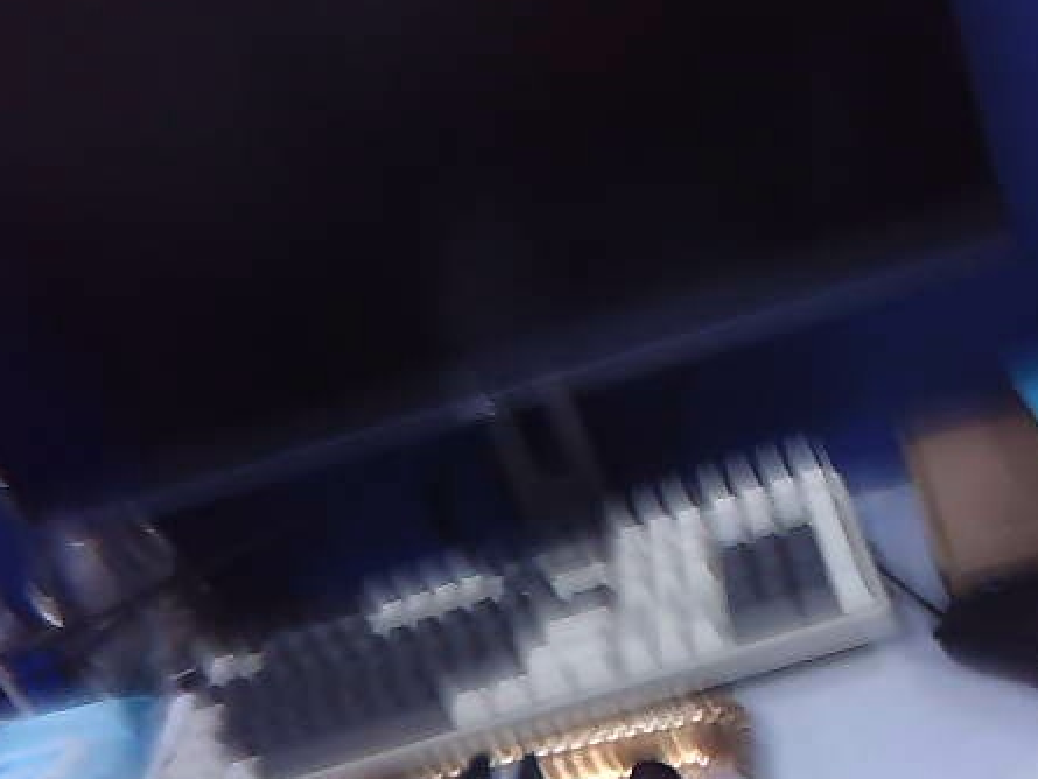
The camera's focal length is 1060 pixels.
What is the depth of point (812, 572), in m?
0.581
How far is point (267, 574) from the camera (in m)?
0.818
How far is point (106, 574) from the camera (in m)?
0.734
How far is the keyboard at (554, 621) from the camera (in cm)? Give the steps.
True size ≈ 43.4 cm
Edge pixels: (179, 732), (859, 532)
Apparent size = √((859 − 179)² + (732 − 532)²) = 709 px
Depth = focal length × true size ÷ apparent size = 1060 × 43.4 ÷ 709 = 64.9 cm
